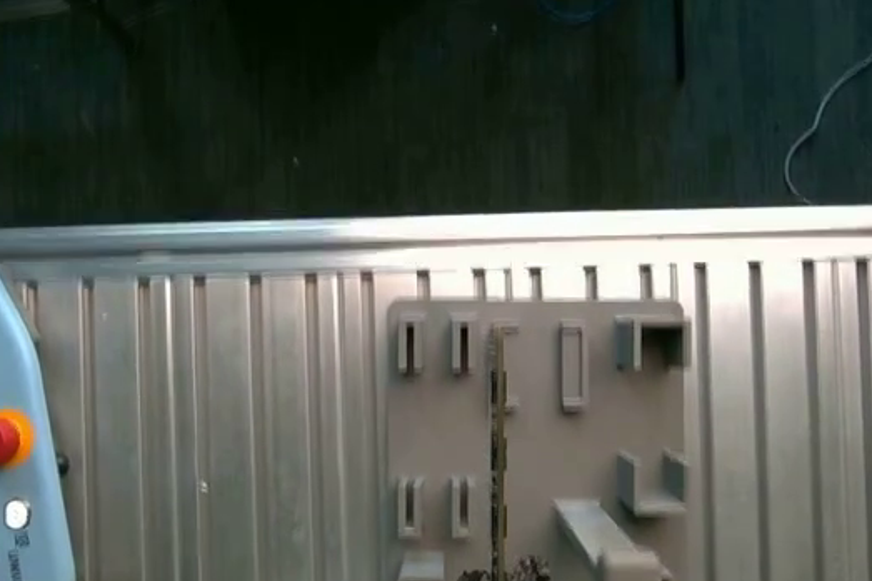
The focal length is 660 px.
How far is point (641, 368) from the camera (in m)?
0.462
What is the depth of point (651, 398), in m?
0.462
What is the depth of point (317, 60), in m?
1.295
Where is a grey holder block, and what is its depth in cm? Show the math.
Pixel: (647, 500)
Edge pixels: (617, 484), (684, 484)
Apparent size = 684 - 617 = 67 px
Real size: about 4.3 cm
Depth = focal length * real size / apparent size = 660 * 4.3 / 67 = 42.4 cm
